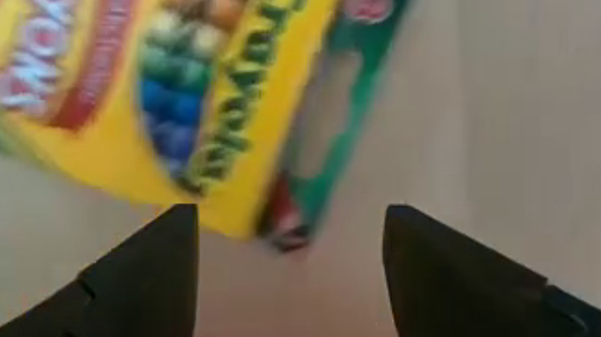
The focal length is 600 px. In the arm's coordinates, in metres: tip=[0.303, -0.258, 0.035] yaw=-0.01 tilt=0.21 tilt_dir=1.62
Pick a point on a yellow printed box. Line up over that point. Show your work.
Yellow printed box: pixel (104, 4)
Where the gripper would land: (278, 186)
Gap right in the image ≈ -0.039 m
Gap up in the image ≈ 0.043 m
Image right, in the arm's axes = (cos(yaw), sin(yaw)) = (cos(-0.01), sin(-0.01)) = (1.000, -0.010)
Image up, in the arm's axes = (-sin(yaw), cos(yaw)) = (0.010, 1.000)
Move = gap right × image right + gap up × image up = -0.039 × (1.000, -0.010) + 0.043 × (0.010, 1.000) = (-0.039, 0.043) m
Goal = tip + move = (0.303, -0.258) + (-0.039, 0.043) = (0.264, -0.215) m
Distance to move = √((-0.039)² + 0.043²) = 0.058 m
Lined up already (within 0.02 m)? 0.058 ≥ 0.02, so no
